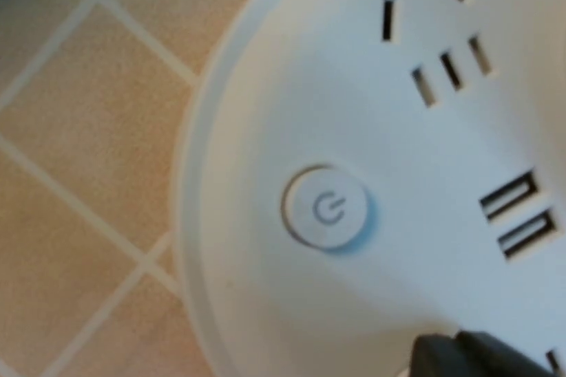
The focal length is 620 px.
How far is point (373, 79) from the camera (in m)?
0.109
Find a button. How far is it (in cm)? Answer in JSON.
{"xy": [326, 196], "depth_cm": 10.9}
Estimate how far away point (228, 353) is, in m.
0.114
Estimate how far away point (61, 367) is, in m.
0.137
